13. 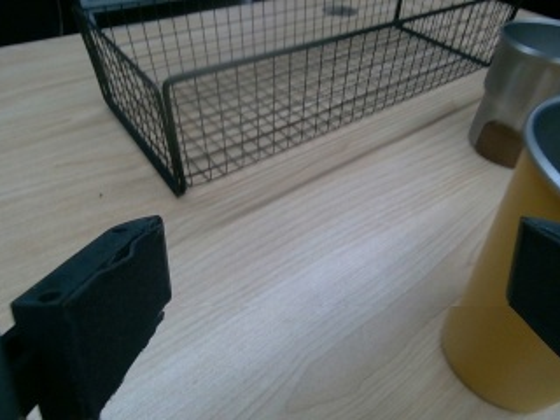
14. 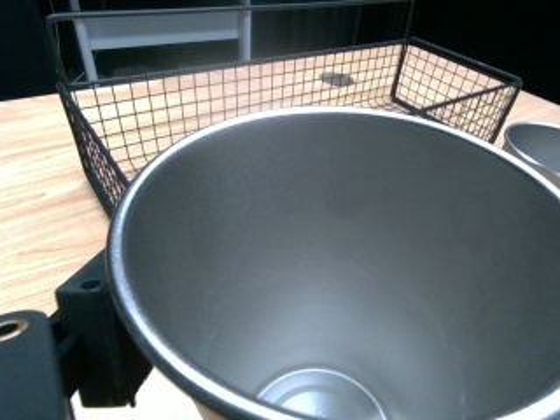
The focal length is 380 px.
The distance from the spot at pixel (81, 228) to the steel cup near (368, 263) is 22.3 centimetres.
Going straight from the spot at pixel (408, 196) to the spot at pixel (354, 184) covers 1.5 centimetres.
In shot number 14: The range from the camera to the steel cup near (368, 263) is 11.8 centimetres.
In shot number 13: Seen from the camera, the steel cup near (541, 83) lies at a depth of 23.3 centimetres.
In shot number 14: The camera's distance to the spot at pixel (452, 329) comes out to 9.7 centimetres.
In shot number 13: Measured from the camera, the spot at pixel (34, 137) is 29.9 centimetres away.
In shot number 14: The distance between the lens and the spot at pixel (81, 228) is 26.9 centimetres.
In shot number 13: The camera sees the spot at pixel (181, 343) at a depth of 18.5 centimetres.
